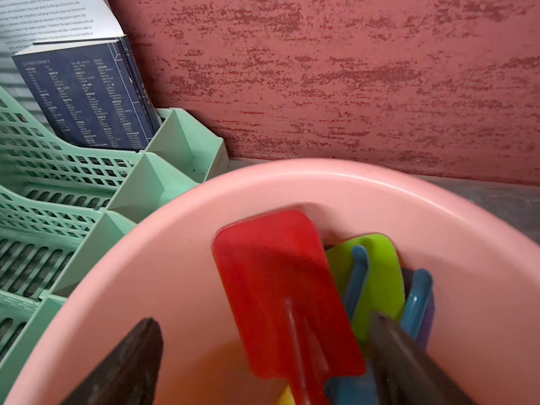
1. Does the red plastic spade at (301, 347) lie left or right of the jaws?
right
2. Along the direction of approach, how far does the red plastic spade lie ahead of the tips in inches?
1.4
3. To aim straight at the red plastic spade, how far up or down in the gripper's own frame should the gripper travel in inches? Count up as positive.
-2.3
